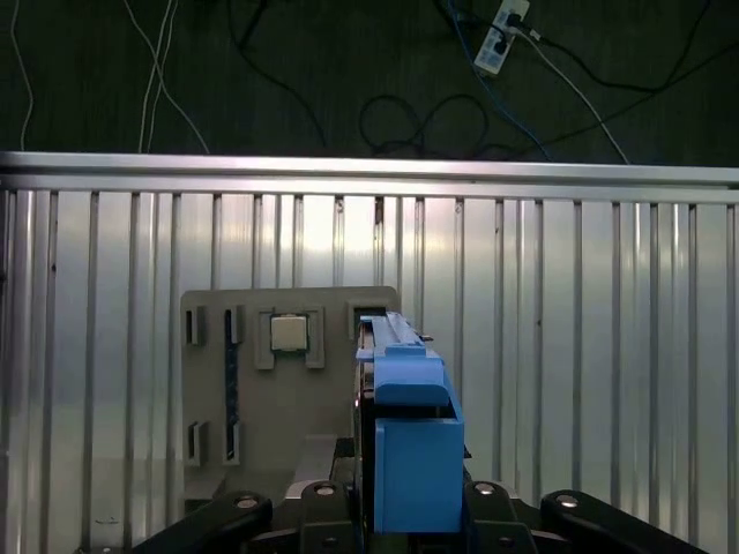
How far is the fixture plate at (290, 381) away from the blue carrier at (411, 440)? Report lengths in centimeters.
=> Approximately 34.5 centimeters.
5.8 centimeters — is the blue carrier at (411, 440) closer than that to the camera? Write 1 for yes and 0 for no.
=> 0
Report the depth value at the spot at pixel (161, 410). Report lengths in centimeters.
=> It's 44.3 centimeters away.
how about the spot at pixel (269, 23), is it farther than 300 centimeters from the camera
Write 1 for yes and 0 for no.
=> 0
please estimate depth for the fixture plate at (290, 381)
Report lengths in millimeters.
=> The depth is 437 millimeters.
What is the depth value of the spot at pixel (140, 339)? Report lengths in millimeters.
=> 445 millimeters from the camera.
